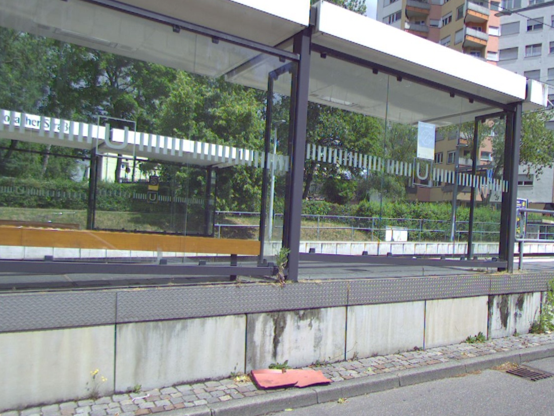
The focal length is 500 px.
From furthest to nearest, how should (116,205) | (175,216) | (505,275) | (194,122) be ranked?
(116,205) → (175,216) → (194,122) → (505,275)

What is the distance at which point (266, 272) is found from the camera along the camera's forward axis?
5244 mm

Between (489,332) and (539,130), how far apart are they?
44.1m

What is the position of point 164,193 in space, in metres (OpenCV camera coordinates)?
(-6.61, -0.79, 29.46)

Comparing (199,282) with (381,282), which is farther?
(381,282)

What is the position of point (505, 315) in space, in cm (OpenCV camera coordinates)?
(317, 143, 673)

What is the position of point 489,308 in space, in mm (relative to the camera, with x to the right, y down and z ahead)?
(2873, 1298, 6581)

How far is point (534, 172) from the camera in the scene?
53592 mm

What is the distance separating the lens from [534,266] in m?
7.84

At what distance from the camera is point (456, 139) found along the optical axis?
55269 millimetres

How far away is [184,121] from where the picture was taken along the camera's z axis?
23086mm

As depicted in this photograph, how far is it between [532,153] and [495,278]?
4812cm

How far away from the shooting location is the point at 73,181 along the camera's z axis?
1062 inches

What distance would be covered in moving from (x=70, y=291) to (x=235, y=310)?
143 cm

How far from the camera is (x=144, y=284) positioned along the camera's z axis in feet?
13.7

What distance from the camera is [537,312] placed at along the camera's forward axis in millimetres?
7034

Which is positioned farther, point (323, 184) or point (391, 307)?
point (323, 184)

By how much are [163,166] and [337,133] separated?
14.8m

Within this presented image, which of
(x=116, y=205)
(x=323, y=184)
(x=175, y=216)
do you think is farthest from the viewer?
(x=323, y=184)

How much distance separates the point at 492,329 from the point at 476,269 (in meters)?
0.82

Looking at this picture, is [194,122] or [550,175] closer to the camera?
[194,122]

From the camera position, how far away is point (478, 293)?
6417mm

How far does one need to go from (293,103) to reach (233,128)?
19.1 metres
